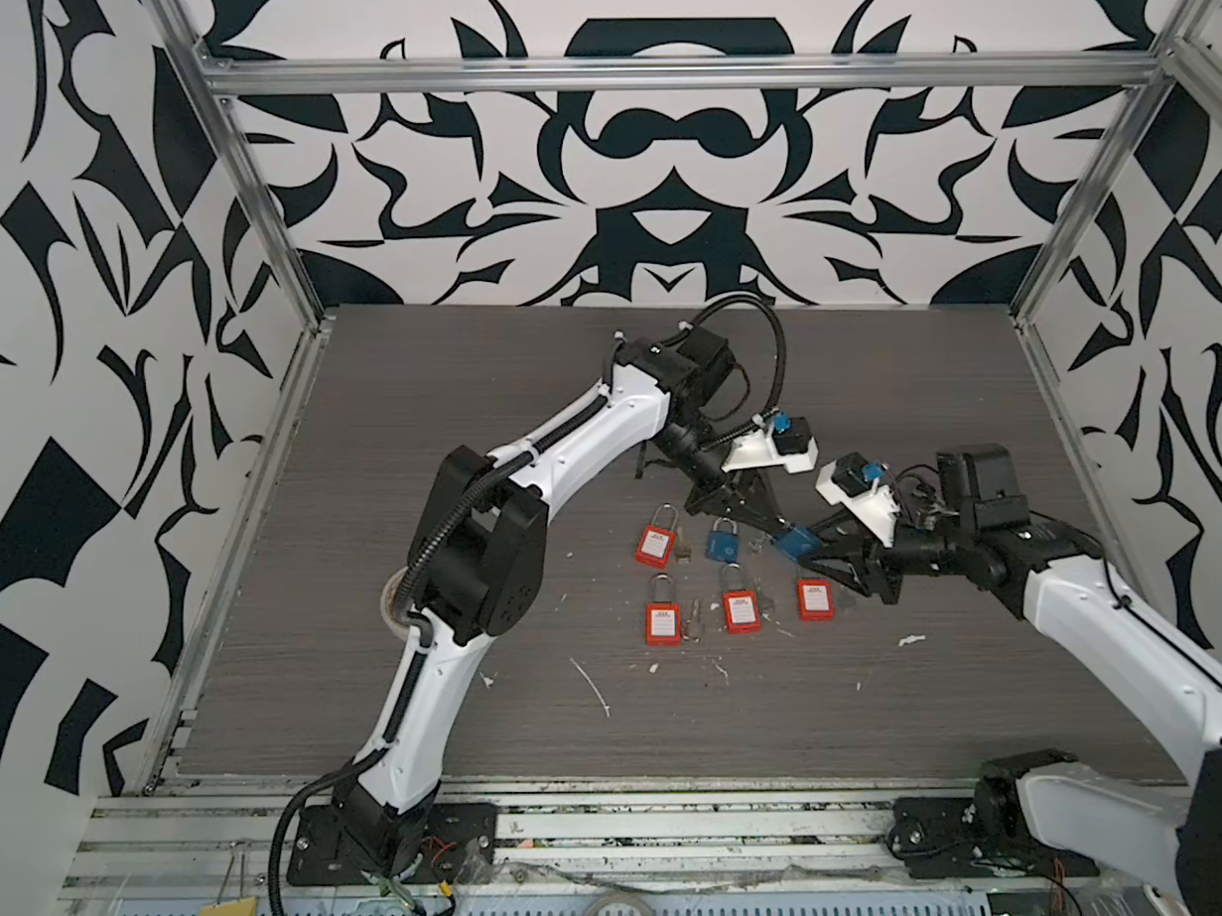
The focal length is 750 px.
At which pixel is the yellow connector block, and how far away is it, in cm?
(236, 913), 71.7 cm
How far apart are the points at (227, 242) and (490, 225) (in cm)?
36.6
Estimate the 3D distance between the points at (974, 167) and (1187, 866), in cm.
90.2
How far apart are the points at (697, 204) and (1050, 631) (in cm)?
79.1
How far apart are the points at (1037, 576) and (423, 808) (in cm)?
55.8
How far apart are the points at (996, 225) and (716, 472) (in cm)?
70.7
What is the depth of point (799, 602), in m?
0.913
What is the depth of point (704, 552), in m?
0.967
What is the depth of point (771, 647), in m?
0.893
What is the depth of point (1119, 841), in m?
0.538
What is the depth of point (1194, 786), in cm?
43.8
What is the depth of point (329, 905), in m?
0.721
